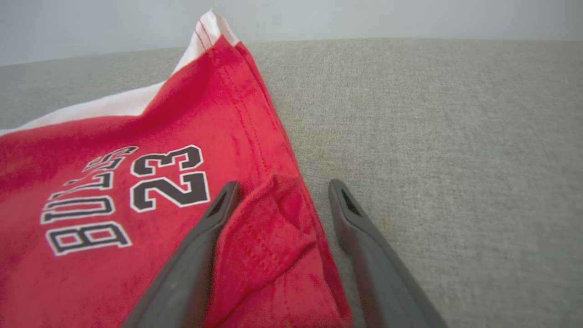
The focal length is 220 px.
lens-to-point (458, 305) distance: 6.6 cm
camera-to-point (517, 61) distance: 11.8 cm
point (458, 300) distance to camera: 6.7 cm
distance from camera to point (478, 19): 15.8 cm
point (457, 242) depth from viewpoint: 7.5 cm
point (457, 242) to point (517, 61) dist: 12.1 cm
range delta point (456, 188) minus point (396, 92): -3.5 cm
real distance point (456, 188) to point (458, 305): 4.2 cm
